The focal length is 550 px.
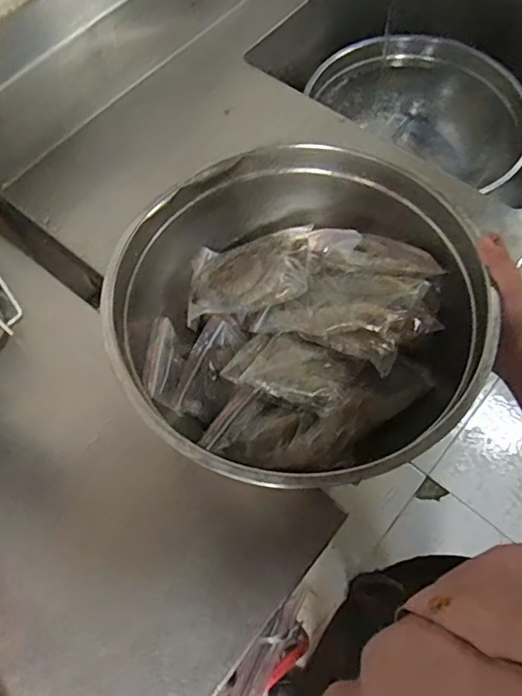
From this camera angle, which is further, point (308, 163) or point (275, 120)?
point (275, 120)

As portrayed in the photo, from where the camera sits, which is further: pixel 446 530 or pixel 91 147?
pixel 446 530

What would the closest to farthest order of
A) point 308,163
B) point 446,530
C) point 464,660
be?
point 464,660 → point 308,163 → point 446,530

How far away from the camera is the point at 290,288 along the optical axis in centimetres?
51.3

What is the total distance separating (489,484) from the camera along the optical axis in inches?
55.10

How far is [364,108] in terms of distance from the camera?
101.7 centimetres

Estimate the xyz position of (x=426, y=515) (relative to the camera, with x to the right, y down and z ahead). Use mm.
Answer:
(423, 427, 1400)

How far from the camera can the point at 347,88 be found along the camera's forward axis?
1016 millimetres

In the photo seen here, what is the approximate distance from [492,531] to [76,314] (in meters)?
1.141

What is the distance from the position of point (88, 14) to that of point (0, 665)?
3.471 ft

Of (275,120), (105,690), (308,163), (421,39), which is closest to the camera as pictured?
(105,690)

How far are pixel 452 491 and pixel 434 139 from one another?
87.1 centimetres

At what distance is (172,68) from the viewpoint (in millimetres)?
759

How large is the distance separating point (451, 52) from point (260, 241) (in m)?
0.665

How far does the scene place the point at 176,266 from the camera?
0.597m

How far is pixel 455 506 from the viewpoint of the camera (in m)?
1.395

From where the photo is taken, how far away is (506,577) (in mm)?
326

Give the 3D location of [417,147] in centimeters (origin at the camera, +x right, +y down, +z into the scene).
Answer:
(29.2, -37.3, 102.3)

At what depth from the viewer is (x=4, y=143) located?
0.661 m

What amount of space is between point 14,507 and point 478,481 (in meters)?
1.157

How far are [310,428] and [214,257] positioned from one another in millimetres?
219

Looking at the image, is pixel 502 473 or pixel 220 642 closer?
pixel 220 642

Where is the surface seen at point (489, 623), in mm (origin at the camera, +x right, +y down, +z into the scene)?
(122, 147, 293)
